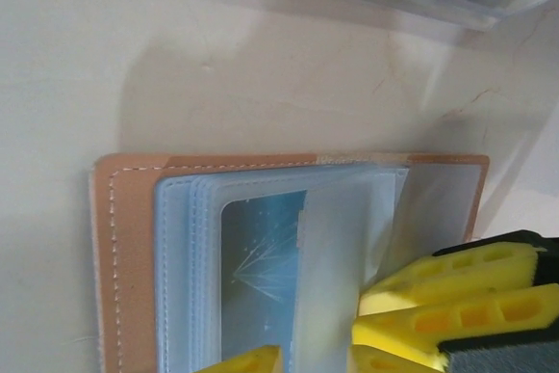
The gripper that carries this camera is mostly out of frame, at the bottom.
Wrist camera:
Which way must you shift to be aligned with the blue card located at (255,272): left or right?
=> left
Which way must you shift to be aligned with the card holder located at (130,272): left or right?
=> left
